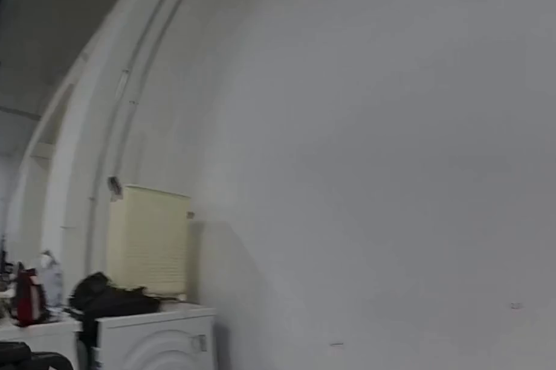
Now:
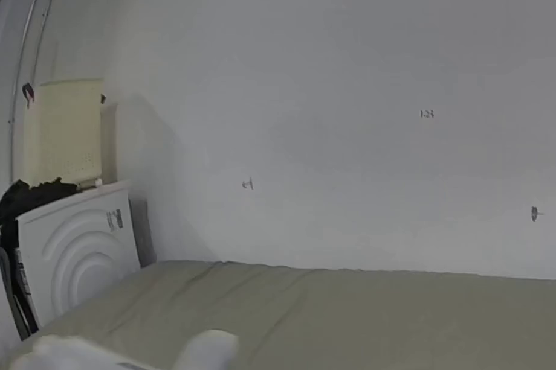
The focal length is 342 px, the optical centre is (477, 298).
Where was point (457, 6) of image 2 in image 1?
[542, 199]
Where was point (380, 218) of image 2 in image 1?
out of view
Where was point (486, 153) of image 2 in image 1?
out of view
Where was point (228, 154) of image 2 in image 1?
[320, 313]
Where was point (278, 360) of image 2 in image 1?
out of view
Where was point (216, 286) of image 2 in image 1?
out of view
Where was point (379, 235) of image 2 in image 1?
out of view
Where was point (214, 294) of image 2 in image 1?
out of view
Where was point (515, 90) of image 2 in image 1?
out of view
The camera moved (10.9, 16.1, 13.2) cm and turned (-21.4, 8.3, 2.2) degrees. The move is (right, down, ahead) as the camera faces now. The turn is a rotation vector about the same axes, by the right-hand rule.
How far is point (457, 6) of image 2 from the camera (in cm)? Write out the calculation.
In image 1: (542, 199)
Lens distortion: too large to triangulate
Estimated depth ≈ 77.1 cm
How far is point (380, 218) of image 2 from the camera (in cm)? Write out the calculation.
In image 1: out of view, so can't triangulate
Estimated depth ≈ 103.0 cm
